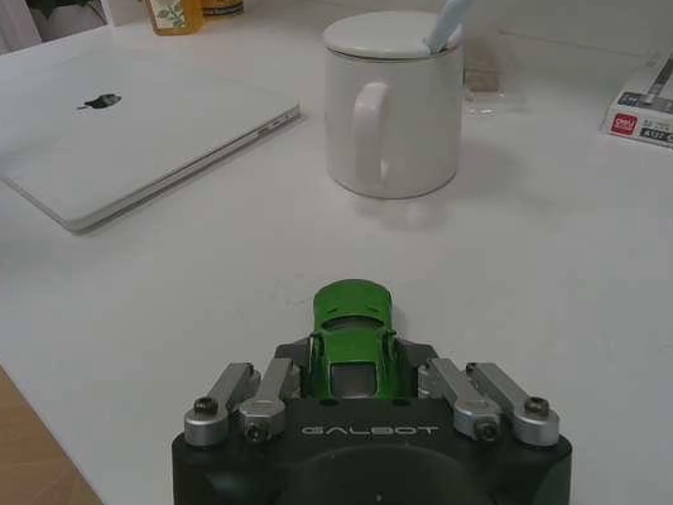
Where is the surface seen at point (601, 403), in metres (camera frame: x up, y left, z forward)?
(-0.061, -0.107, 0.200)

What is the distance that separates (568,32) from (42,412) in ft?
1.829

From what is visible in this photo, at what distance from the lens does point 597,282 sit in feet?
0.821

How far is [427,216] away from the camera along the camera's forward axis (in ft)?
0.979

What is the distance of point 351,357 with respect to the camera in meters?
0.183

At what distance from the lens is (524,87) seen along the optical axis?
1.421 ft

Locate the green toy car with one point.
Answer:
(354, 336)

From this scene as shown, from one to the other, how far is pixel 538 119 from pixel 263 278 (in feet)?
0.866

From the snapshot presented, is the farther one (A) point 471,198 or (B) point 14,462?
(B) point 14,462

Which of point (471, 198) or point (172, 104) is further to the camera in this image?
point (172, 104)

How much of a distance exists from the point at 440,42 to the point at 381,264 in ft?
0.397

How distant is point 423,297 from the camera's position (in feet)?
0.814

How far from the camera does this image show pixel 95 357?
8.91 inches

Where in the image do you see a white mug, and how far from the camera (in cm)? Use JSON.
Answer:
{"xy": [393, 101], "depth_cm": 27.0}

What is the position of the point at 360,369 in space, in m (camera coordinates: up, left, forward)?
(-0.043, -0.009, 0.182)

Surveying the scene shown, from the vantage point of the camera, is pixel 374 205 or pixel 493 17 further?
pixel 493 17

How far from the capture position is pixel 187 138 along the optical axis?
367mm

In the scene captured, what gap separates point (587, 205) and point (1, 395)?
130.0 cm

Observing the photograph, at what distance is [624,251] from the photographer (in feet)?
0.874
